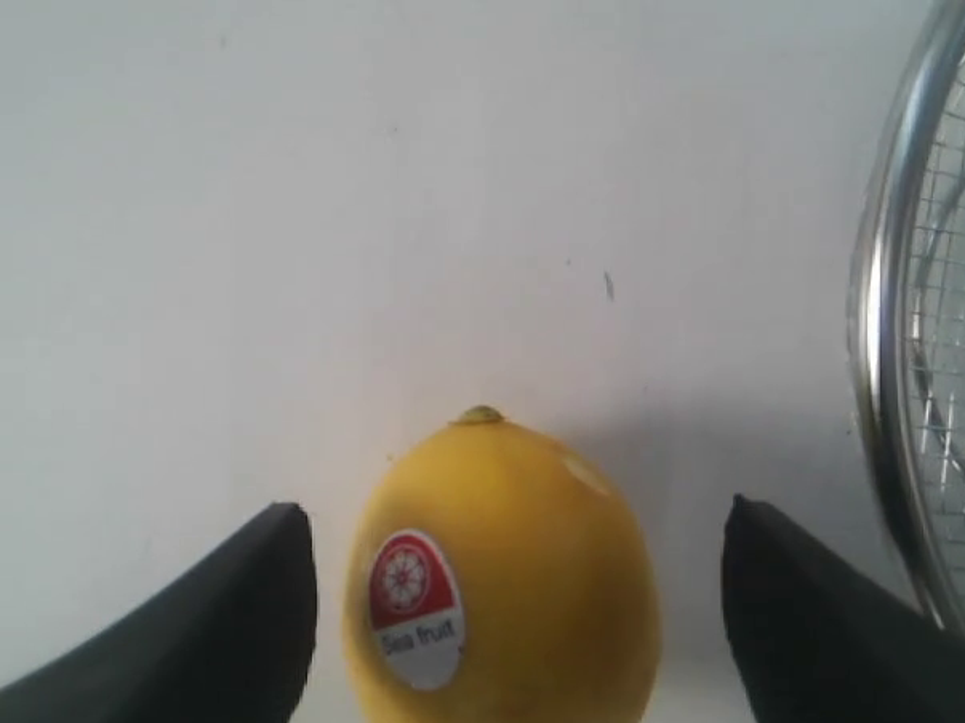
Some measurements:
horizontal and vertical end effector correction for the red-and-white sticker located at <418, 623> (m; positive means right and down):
(-0.016, +0.010)
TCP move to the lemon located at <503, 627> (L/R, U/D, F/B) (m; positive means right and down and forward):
(-0.003, +0.010, -0.003)
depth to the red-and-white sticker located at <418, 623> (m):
0.122
